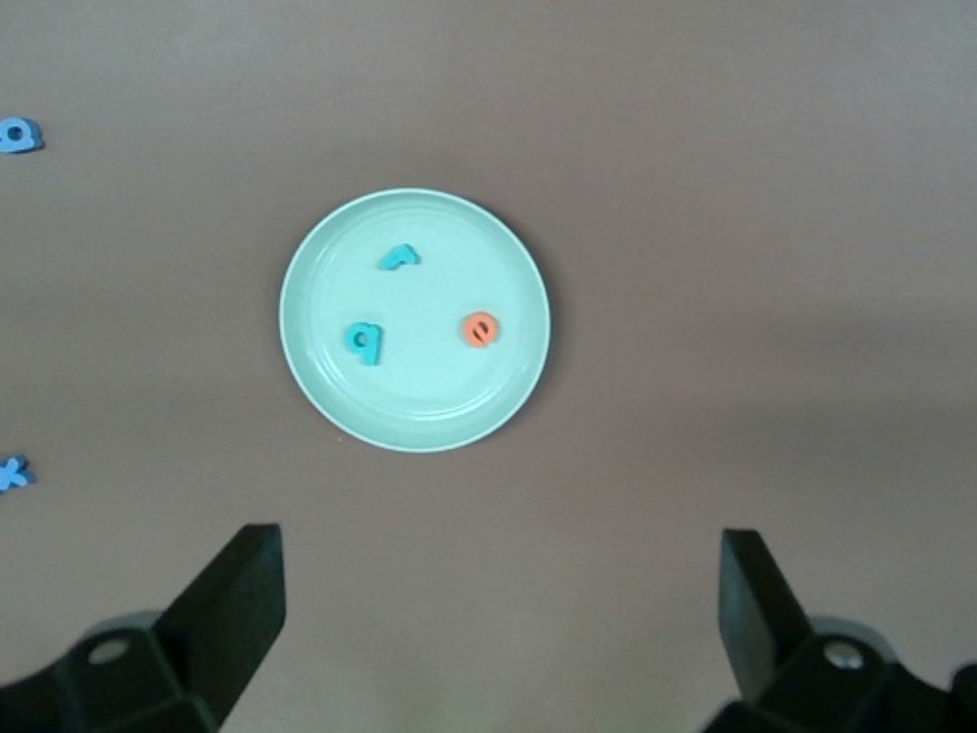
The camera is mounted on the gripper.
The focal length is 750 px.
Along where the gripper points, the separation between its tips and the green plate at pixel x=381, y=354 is 40 cm.
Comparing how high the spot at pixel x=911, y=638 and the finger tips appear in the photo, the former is lower.
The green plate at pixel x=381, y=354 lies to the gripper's left.
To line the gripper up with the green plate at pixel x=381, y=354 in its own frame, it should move 12 cm left and 5 cm down.
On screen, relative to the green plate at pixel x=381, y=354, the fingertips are lower.
